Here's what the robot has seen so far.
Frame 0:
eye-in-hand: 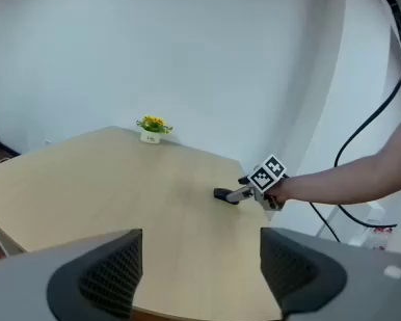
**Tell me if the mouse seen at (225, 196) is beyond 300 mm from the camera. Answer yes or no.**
yes

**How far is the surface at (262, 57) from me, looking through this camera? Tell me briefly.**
Looks like 925 mm.

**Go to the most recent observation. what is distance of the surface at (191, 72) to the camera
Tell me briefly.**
The surface at (191, 72) sits about 992 mm away.

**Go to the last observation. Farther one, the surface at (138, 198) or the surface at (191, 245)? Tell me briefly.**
The farther one is the surface at (138, 198).

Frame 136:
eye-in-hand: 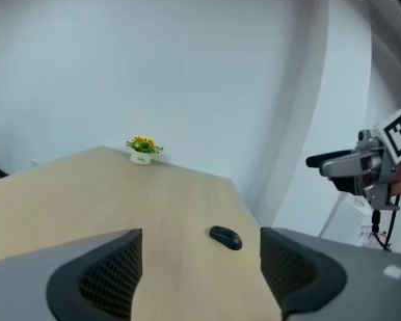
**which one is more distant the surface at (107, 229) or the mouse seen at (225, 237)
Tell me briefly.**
The mouse seen at (225, 237) is the more distant one.

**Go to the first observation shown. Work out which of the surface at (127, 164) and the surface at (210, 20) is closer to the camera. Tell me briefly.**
The nearer one is the surface at (127, 164).

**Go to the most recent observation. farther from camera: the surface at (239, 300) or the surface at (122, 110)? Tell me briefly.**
The farther one is the surface at (122, 110).

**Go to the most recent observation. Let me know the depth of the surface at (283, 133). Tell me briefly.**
That's 1129 mm.

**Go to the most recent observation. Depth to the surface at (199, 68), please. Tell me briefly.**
Looks like 1003 mm.

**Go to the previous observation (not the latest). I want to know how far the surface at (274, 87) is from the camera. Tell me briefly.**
Around 993 mm.

